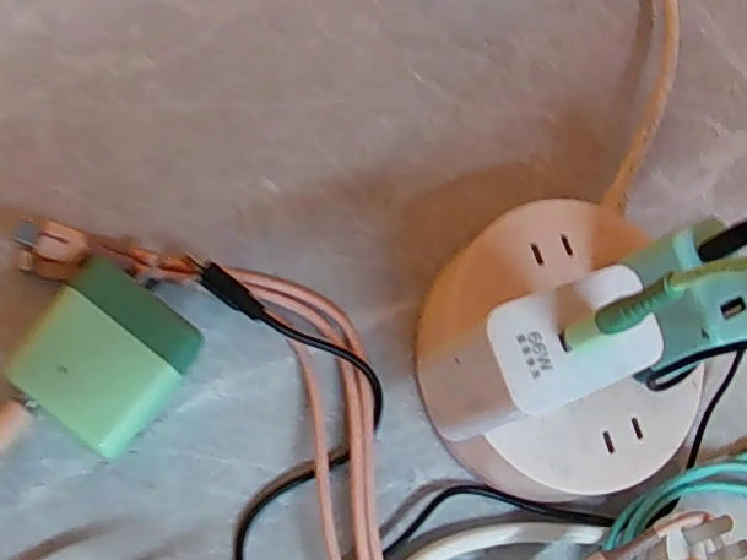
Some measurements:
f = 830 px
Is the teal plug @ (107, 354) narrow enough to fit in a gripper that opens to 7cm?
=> yep
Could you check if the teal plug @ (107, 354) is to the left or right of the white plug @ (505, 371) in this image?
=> left
